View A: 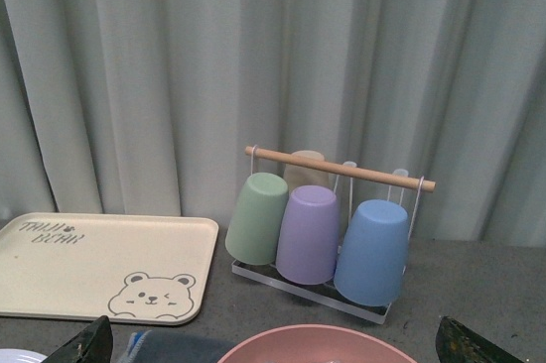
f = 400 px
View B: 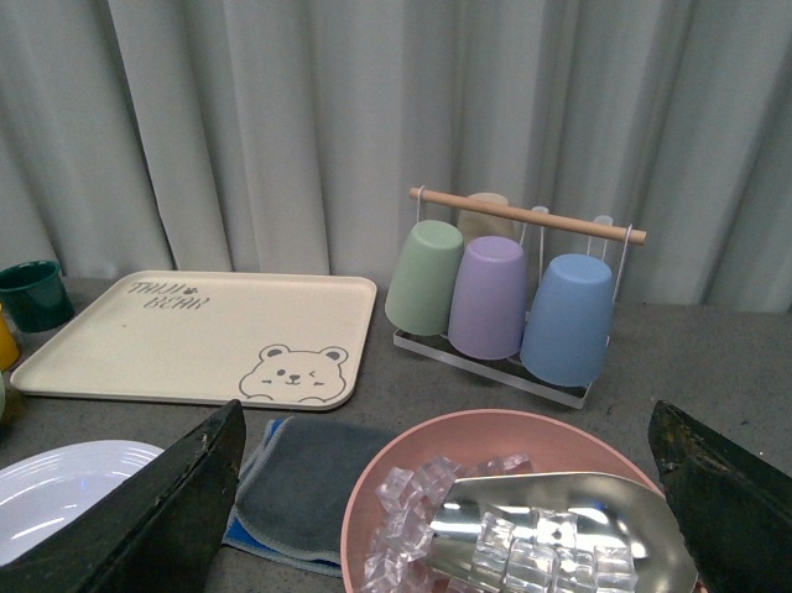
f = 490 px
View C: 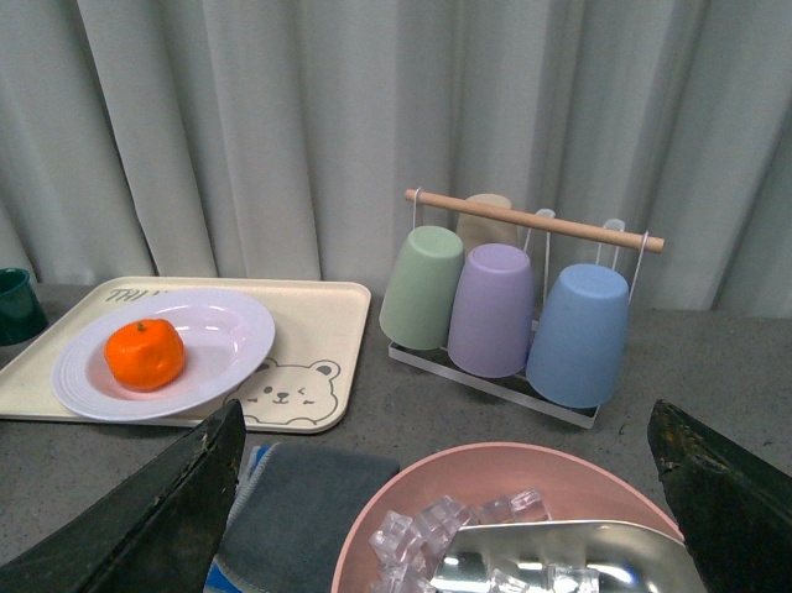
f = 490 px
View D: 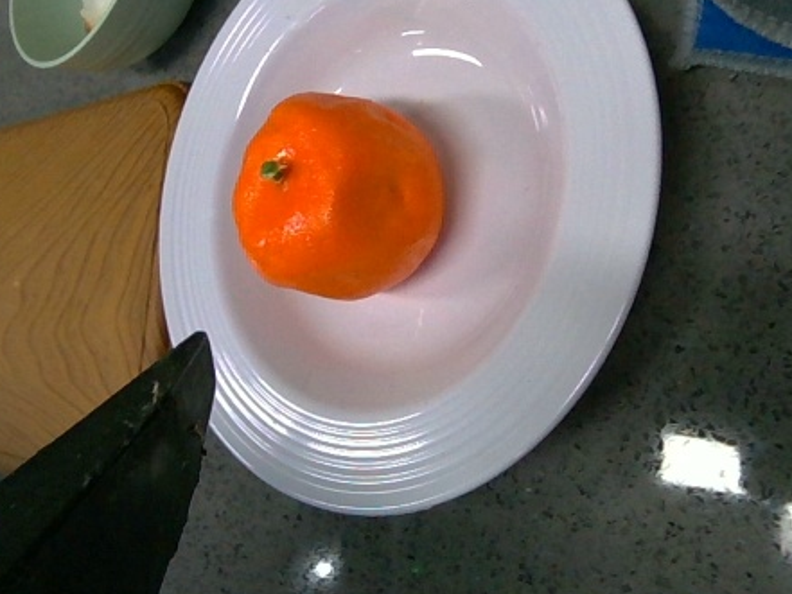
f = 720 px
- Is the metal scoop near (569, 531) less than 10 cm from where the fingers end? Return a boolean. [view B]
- False
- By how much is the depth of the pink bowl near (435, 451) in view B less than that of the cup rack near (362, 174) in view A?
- 14.0 cm.
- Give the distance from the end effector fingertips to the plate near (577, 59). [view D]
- 13.1 cm.
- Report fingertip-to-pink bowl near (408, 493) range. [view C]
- 22.8 cm.
